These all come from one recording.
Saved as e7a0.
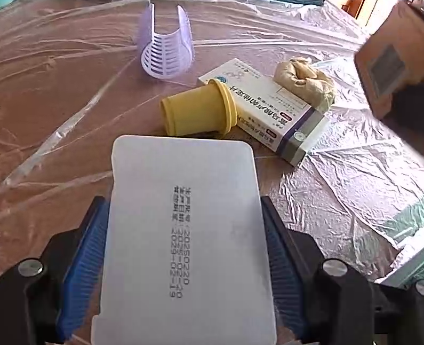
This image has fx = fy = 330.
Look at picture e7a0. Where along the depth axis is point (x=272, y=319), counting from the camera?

Approximately 9.3 centimetres.

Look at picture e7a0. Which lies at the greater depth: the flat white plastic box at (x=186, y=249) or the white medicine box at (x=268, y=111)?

The white medicine box.

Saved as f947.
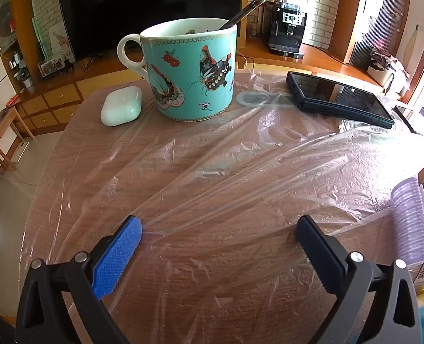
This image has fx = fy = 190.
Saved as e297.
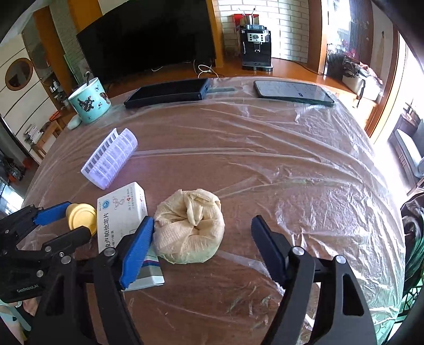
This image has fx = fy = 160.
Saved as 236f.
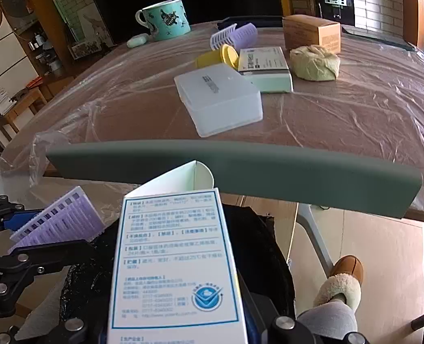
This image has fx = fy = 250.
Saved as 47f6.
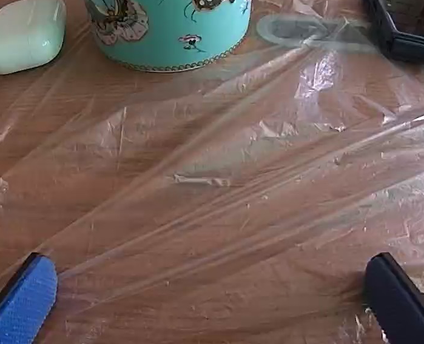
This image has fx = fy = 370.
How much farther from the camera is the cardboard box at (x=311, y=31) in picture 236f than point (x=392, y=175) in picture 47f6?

12.0 centimetres.

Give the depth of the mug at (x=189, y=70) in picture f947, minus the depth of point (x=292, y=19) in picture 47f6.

-6.2 centimetres.

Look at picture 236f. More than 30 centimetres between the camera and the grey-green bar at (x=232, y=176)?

No.

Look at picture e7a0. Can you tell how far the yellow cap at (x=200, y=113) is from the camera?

Approximately 19.7 centimetres.

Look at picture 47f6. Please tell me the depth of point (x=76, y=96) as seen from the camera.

Approximately 15.3 centimetres.

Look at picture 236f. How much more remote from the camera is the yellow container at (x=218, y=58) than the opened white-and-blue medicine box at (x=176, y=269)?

Approximately 16.2 centimetres.

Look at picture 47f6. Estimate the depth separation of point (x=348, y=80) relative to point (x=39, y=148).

Approximately 2.3 centimetres.

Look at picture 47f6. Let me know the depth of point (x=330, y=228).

Approximately 12.1 centimetres.

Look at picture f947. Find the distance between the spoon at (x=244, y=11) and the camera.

Approximately 10.1 centimetres.

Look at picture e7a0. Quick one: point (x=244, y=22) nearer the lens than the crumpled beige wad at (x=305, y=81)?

No.

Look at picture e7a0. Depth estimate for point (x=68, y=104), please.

Approximately 20.6 centimetres.

